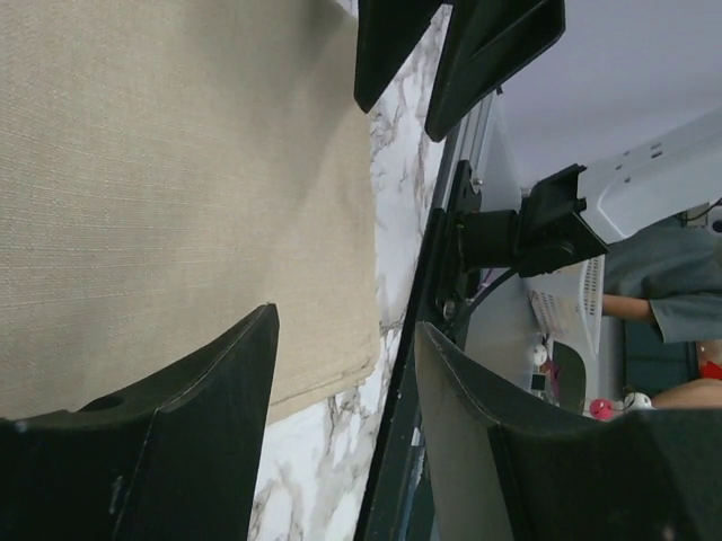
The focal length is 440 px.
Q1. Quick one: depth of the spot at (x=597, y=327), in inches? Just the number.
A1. 35.7

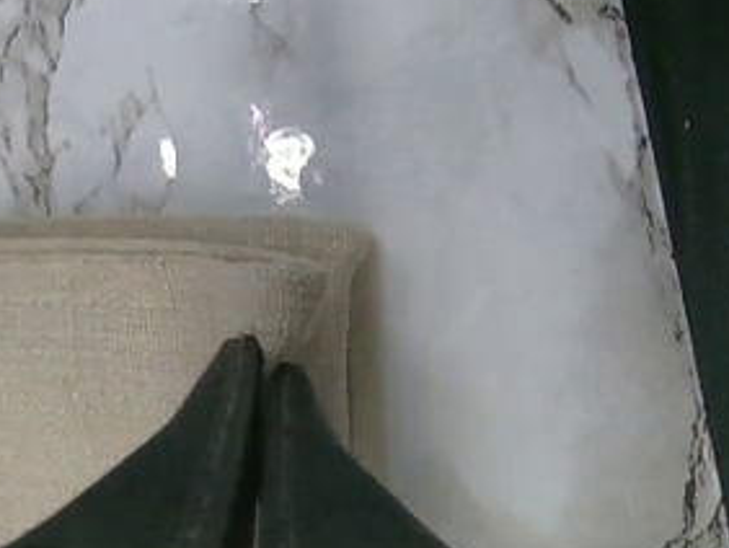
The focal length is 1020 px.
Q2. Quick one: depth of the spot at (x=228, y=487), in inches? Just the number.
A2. 3.7

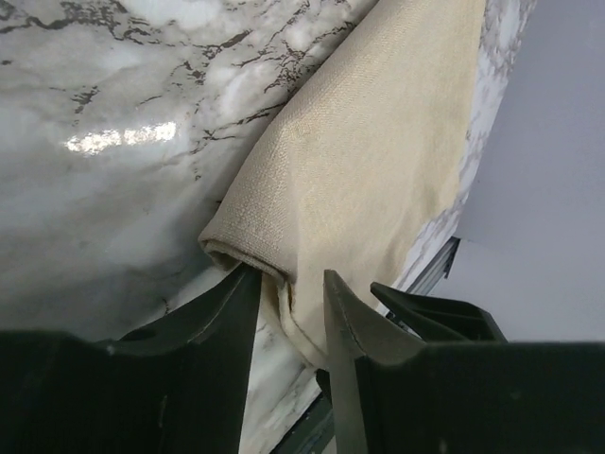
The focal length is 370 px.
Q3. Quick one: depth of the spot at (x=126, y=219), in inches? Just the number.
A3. 4.3

